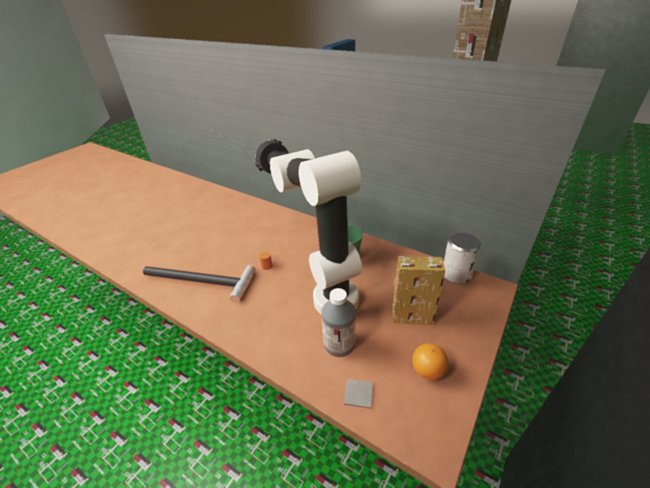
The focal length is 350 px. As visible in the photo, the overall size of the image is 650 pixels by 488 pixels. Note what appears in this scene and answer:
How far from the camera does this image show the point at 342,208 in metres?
0.665

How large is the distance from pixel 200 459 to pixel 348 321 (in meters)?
1.091

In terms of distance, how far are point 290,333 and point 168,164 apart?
1.594 metres

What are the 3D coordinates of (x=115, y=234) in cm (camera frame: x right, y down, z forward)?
(-66.4, -3.0, 111.0)

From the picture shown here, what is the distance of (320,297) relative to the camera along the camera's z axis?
0.814 m

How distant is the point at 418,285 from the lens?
2.331 ft

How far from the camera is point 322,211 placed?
2.176 feet

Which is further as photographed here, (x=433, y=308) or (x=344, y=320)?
(x=433, y=308)

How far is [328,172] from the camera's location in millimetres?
610

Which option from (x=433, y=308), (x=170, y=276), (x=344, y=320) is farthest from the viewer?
(x=170, y=276)

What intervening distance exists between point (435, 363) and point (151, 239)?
890mm

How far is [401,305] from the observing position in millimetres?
750

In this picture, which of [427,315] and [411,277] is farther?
[427,315]

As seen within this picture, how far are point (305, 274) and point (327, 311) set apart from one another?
10.59 inches

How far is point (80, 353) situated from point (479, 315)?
1.875 metres

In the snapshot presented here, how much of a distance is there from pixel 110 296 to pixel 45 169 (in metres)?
0.826

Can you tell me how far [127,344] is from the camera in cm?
177.8

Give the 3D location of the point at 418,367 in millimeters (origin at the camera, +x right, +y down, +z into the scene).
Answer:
(175, 232, 659)

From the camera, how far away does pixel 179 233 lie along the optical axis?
1099mm

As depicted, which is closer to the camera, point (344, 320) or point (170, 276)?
point (344, 320)

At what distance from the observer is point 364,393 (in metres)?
0.658

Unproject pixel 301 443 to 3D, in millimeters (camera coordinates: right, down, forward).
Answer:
(-94, 781, 1371)

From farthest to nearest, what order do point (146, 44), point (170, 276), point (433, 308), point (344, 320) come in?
point (146, 44) → point (170, 276) → point (433, 308) → point (344, 320)
